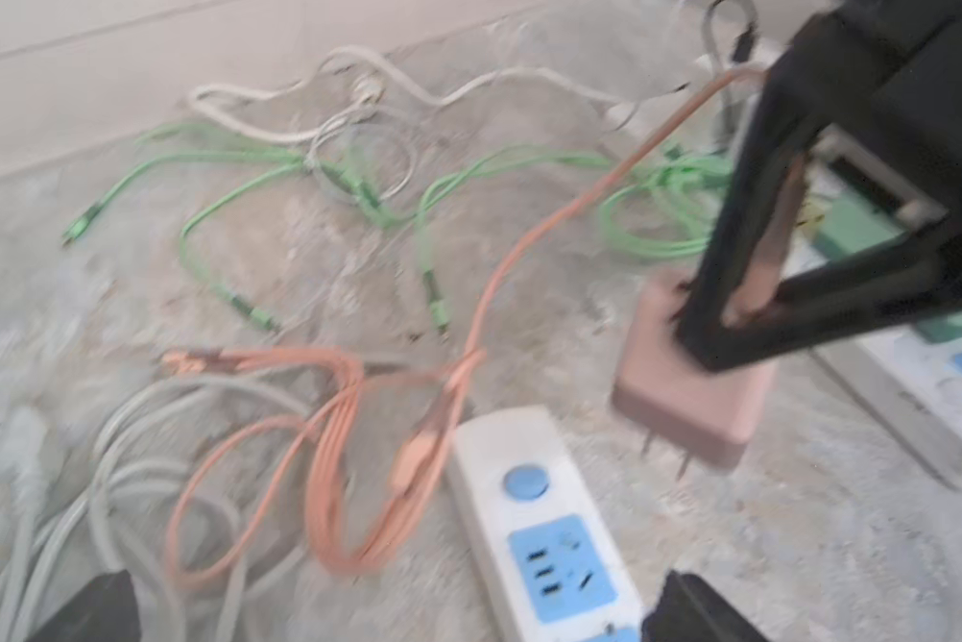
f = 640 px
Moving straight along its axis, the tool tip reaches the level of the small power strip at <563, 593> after 4 inches.
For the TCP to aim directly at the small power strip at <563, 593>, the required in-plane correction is 3 inches right and 6 inches down.
